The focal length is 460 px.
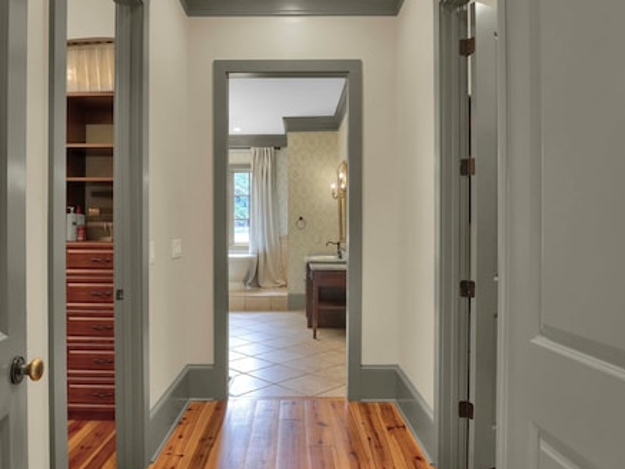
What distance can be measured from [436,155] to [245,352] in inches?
123

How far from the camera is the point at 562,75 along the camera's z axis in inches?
38.1

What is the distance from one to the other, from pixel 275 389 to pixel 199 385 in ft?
2.10

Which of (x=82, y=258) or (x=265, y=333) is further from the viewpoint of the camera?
(x=265, y=333)

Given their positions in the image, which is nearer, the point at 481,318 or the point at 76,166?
the point at 481,318

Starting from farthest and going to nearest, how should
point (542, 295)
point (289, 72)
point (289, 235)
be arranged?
point (289, 235), point (289, 72), point (542, 295)

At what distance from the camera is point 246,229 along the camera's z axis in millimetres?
8743

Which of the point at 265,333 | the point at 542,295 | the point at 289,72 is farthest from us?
the point at 265,333

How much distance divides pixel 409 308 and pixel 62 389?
6.94 feet

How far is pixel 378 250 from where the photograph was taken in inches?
129

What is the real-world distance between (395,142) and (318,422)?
1959 millimetres

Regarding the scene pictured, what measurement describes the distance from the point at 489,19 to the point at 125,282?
2.27 metres

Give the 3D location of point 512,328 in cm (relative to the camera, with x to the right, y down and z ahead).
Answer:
(50, 23, 117)

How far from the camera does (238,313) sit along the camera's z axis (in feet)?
23.3

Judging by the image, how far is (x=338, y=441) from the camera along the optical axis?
2643 millimetres

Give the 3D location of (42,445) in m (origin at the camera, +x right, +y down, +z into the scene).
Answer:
(-0.85, 0.66, 1.40)

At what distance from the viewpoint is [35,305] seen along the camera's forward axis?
4.51ft

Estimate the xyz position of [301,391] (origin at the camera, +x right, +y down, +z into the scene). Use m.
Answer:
(-0.09, 1.21, 3.53)

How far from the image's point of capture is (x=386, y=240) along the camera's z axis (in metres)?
3.29

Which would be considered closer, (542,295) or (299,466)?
(542,295)

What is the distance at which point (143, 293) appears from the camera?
2.29 m

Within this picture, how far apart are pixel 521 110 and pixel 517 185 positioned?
17cm

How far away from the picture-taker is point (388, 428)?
283 cm
